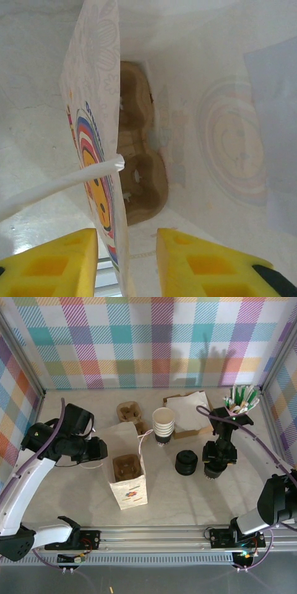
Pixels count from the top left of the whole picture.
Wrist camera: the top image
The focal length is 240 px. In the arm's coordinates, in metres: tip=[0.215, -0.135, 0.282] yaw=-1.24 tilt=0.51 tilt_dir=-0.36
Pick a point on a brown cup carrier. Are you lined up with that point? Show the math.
Brown cup carrier: pixel (141, 174)
Spot straight below the gripper: (61, 162)
Offset right in the picture ≈ 0.113 m
Offset up in the picture ≈ -0.020 m
Picture right, in the arm's axes = (cos(yaw), sin(yaw)) = (cos(-1.24), sin(-1.24)) = (0.325, -0.946)
Picture up, in the arm's axes = (-sin(yaw), cos(yaw)) = (0.946, 0.325)
Move = offset right · picture right + offset up · picture up = 0.113 · (0.325, -0.946) + (-0.020) · (0.946, 0.325) = (0.018, -0.113) m
New position = tip + move = (0.215, -0.135) + (0.018, -0.113) = (0.233, -0.248) m
Length of the move = √(0.018² + (-0.113)²) = 0.114 m
Lined up (within 0.02 m)? 0.114 ≥ 0.02, so no
